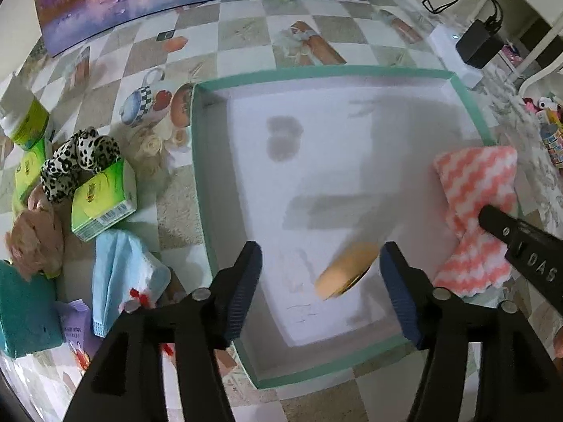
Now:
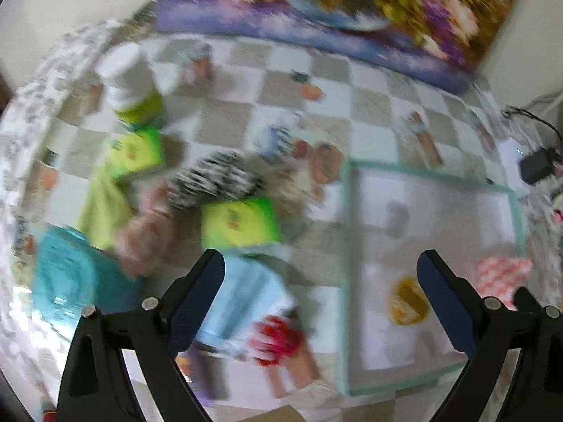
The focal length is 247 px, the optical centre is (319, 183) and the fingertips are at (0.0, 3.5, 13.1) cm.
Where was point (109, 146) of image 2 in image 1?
[16, 171]
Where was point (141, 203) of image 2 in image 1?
[29, 207]
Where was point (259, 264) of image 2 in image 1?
[123, 233]
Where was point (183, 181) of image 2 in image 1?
[45, 171]
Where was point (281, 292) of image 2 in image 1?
[144, 260]
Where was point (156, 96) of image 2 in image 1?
[38, 109]
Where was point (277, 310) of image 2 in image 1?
[144, 282]
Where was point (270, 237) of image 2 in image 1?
[119, 197]
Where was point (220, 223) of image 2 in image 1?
[82, 201]
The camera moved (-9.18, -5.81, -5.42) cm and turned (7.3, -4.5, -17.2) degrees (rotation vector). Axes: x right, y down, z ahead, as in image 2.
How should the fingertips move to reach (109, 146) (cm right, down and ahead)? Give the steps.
Match in image 1: (16, 171)
Lens distortion: too large to triangulate
Depth by eye: about 19.2 cm
Right of the camera: about -22.5 cm
Down from the camera: about -4.1 cm
From the fingertips = (right, down, depth) - fingertips = (-22.5, -4.1, 19.2) - (0.0, 3.5, 13.1) = (-22.5, -7.6, 6.1) cm
Would the fingertips close on that exact spot? no
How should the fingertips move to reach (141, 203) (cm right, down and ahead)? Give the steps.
Match in image 1: (29, 207)
Lens distortion: too large to triangulate
Depth by eye: about 17.2 cm
Right of the camera: about -15.3 cm
Down from the camera: about 1.7 cm
From the fingertips = (right, down, depth) - fingertips = (-15.3, 1.7, 17.2) - (0.0, 3.5, 13.1) = (-15.3, -1.8, 4.1) cm
Would the fingertips close on that exact spot? no
